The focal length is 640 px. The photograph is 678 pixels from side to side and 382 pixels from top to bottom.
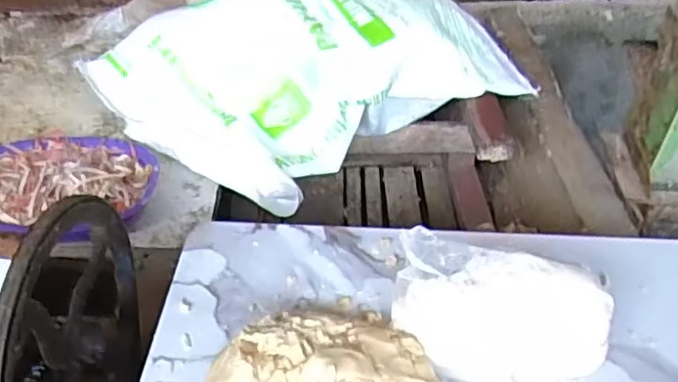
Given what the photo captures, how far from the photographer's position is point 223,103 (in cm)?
109.0

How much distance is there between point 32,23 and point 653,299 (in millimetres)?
1381

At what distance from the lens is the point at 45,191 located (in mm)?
891

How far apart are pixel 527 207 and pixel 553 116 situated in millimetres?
165

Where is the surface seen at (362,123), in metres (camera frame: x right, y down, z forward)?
(0.037, -0.112, 1.089)

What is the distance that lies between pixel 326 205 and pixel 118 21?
0.597m

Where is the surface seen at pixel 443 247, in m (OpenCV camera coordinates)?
(0.080, 0.045, 0.511)

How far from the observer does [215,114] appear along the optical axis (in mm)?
1025

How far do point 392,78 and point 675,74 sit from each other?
388 millimetres

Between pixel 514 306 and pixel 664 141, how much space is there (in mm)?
548

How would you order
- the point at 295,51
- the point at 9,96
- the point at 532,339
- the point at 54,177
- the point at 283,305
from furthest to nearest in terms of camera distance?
the point at 9,96
the point at 295,51
the point at 54,177
the point at 283,305
the point at 532,339

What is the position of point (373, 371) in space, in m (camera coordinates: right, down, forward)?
(0.025, 0.136, 0.479)

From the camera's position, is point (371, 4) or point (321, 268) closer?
point (321, 268)

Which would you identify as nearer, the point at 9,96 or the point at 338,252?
the point at 338,252

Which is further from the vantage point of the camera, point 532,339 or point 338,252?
point 338,252

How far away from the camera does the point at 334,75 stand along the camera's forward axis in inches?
40.38

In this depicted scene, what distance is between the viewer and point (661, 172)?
38.16 inches

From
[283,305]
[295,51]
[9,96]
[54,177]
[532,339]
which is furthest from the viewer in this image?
[9,96]

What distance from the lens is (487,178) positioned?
1.335m

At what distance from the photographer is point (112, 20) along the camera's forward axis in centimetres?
134.6

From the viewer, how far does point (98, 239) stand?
1.862 ft

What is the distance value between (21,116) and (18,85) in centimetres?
12.4

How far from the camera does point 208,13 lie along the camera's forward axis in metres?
1.062
